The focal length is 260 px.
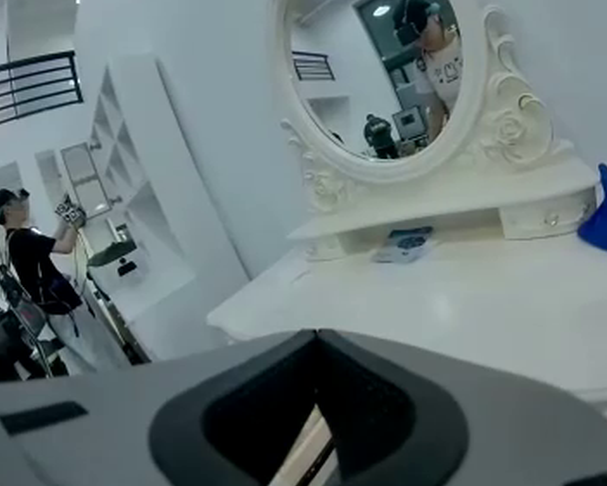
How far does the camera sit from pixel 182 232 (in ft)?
3.888

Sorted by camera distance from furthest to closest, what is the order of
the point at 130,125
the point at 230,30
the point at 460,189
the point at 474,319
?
the point at 130,125 → the point at 230,30 → the point at 460,189 → the point at 474,319

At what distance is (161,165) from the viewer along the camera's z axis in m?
1.117

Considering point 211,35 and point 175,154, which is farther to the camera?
point 175,154

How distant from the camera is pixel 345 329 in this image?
44.8 cm

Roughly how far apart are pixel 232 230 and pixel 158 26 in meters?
1.137

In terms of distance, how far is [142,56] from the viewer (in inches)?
40.04

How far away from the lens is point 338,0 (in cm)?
47.4

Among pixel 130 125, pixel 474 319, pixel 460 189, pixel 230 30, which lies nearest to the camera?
pixel 474 319

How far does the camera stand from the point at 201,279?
4.076 feet

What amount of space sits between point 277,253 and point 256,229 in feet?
0.471

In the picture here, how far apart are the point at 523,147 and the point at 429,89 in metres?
0.236

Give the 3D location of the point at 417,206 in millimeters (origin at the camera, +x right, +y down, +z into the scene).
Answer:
(249, -74, 536)

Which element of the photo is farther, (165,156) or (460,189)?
(165,156)

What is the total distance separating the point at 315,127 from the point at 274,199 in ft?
1.231

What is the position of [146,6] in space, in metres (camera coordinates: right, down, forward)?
(-0.885, -1.238, 0.943)

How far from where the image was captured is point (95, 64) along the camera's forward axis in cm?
173.3

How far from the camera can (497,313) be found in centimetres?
31.1

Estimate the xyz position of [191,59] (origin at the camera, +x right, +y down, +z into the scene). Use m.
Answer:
(-0.500, -0.772, 0.909)

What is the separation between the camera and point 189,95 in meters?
1.031

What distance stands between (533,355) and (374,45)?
2.169 feet

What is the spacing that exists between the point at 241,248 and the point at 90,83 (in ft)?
8.766

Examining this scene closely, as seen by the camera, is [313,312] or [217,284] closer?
[313,312]
